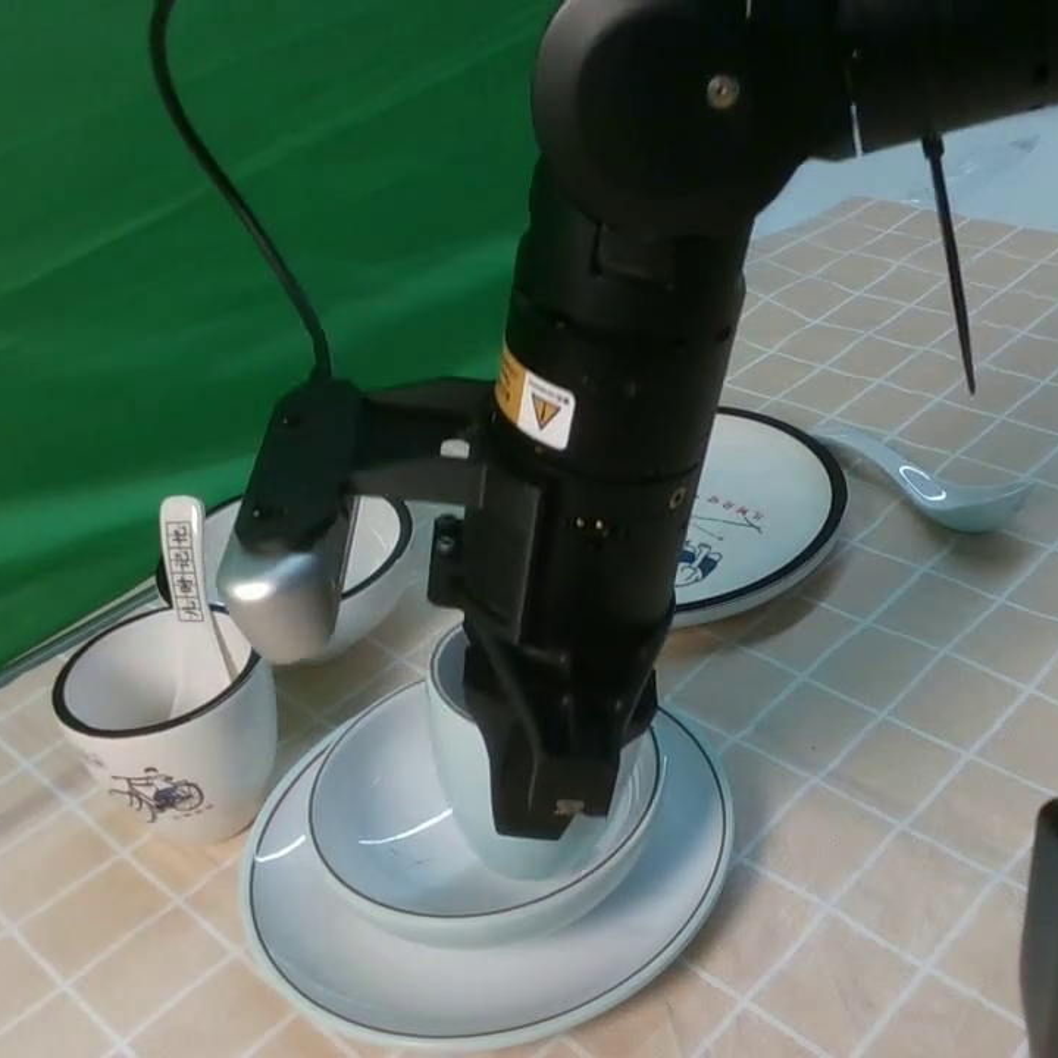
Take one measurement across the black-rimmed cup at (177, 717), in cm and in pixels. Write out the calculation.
Real span ≈ 9.4 cm
Edges: (115, 625), (249, 825)
Span in the image = sqrt((249 - 115)^2 + (825 - 625)^2) = 241 px
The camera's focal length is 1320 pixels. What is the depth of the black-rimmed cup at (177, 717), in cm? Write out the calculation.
Distance = focal length * real span / span in the image = 1320 * 9.4 / 241 = 51.5 cm
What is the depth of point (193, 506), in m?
0.508
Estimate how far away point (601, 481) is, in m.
0.335
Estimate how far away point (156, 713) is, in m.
0.522
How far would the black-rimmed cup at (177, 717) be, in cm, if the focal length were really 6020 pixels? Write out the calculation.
Distance = focal length * real span / span in the image = 6020 * 9.4 / 241 = 234.8 cm
